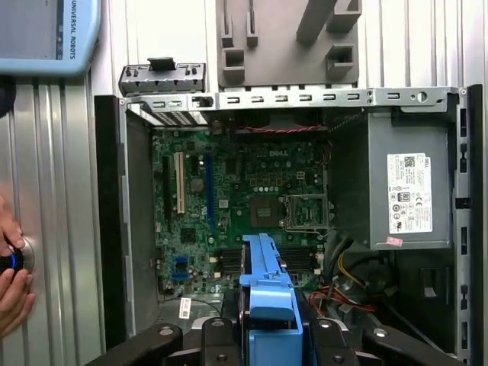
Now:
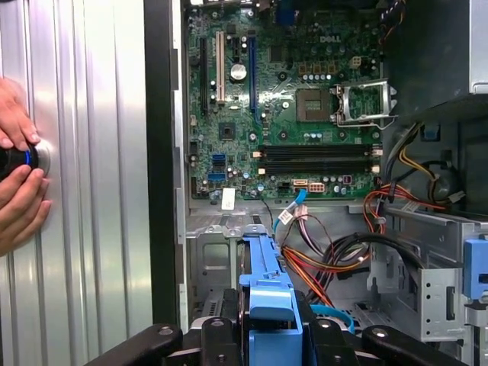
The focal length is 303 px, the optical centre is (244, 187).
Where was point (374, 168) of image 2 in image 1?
[316, 271]
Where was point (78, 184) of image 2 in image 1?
[60, 278]
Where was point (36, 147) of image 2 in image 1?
[22, 249]
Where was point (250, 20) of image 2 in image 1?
[207, 138]
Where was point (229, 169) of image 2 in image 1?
[190, 271]
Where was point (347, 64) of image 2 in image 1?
[294, 175]
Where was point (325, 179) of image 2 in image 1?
hidden
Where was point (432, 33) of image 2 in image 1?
[352, 178]
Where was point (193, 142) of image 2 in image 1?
[158, 246]
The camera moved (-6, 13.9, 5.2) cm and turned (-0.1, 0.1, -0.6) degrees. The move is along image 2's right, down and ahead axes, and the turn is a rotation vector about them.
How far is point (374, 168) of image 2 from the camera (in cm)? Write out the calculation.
In image 1: (316, 271)
Lens distortion: small
With the camera's turn undone = (316, 271) rotated by (0.1, -0.1, 0.6) degrees = (315, 271)
Shift in y = 271 - 168 = 103 px
Pixels from centre = 271 - 187 = 84 px
Depth = (focal length · move down - pixels from centre · move ahead) / shift = (303 · 13.9 - 84 · 5.2) / 103 = (4211.7 - 436.8) / 103 = 3774.9 / 103 = 36.6 cm
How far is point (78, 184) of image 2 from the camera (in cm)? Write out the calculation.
In image 1: (60, 278)
Lens distortion: small
With the camera's turn undone = (60, 278) rotated by (0.1, -0.1, 0.6) degrees = (58, 276)
Shift in y = 276 - 184 = 92 px
Pixels from centre = 276 - 187 = 89 px
Depth = (focal length · move down - pixels from centre · move ahead) / shift = (303 · 13.9 - 89 · 5.2) / 92 = (4211.7 - 462.8) / 92 = 3748.9 / 92 = 40.7 cm
